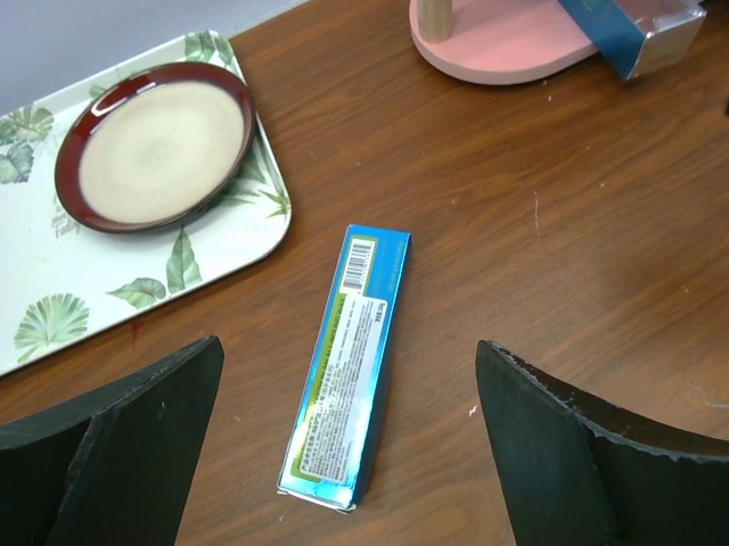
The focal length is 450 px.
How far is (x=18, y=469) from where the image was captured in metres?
0.06

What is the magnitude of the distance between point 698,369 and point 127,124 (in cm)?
54.0

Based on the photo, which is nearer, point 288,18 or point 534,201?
point 534,201

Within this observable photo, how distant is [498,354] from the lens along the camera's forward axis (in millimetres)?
125

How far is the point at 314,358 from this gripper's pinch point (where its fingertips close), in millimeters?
156

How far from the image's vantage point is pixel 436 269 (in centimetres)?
35.1

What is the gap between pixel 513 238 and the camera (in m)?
0.35

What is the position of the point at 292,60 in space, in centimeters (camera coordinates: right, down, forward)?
(-8.5, -22.9, 46.9)

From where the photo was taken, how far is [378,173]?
39.5 cm

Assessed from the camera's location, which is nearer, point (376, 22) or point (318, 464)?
point (318, 464)

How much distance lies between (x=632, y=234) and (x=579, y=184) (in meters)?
0.06

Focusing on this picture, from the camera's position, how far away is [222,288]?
378 mm

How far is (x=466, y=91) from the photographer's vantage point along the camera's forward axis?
1.355 ft

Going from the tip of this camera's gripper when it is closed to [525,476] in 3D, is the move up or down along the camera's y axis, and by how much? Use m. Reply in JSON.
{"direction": "down", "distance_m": 0.022}

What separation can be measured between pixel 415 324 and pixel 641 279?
0.17 metres

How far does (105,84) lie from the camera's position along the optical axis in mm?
493

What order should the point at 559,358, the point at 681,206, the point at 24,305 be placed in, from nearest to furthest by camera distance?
the point at 559,358 → the point at 681,206 → the point at 24,305

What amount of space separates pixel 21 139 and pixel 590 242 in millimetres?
591

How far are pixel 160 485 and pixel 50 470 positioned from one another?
0.04 meters

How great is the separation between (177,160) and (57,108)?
0.20 m

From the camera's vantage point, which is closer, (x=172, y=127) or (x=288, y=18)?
(x=172, y=127)

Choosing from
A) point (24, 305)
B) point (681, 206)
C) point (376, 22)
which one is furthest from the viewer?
point (376, 22)

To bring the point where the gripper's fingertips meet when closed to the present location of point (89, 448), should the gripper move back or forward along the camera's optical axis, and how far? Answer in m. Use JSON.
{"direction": "back", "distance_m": 0.071}

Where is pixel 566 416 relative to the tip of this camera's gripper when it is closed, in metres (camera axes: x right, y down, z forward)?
(0.045, 0.002, -0.065)

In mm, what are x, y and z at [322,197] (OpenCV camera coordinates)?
(-43, -70, 395)

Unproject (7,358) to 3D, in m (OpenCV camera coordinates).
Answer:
(-0.316, 0.071, 0.380)

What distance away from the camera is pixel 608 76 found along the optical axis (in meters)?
0.39
